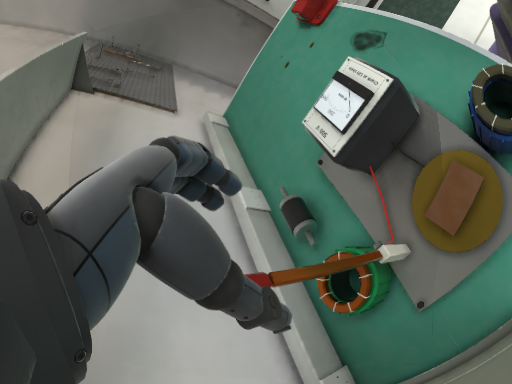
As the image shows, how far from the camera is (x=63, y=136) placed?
20.77 inches

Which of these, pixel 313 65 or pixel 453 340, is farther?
pixel 313 65

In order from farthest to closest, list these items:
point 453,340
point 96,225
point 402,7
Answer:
point 402,7
point 453,340
point 96,225

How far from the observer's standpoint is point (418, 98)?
36.7 centimetres

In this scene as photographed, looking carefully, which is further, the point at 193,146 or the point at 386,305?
the point at 386,305

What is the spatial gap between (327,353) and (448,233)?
1.111 ft

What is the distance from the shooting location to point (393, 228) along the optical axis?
0.39 meters

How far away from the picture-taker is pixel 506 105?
22.3cm

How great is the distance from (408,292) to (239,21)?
2.05 meters

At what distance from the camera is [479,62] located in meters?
0.26

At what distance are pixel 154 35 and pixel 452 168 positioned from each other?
1989mm

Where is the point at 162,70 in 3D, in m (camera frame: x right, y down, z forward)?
(-0.618, -0.804, 1.351)

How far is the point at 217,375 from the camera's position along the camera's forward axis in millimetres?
332

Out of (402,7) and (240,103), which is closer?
(240,103)

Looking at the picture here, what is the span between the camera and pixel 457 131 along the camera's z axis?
300 millimetres

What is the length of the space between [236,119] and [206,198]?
869 mm

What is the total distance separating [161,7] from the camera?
4.303 ft

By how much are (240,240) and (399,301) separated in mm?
426

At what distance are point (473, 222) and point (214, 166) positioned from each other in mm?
385

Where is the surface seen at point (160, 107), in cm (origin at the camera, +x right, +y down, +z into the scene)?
(-42.7, -37.8, 96.1)

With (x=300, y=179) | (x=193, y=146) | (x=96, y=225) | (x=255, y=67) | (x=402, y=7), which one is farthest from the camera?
(x=402, y=7)

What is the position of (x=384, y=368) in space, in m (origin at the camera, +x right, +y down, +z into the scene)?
(0.250, 0.343, 0.325)

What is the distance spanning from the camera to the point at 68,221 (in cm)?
4.3
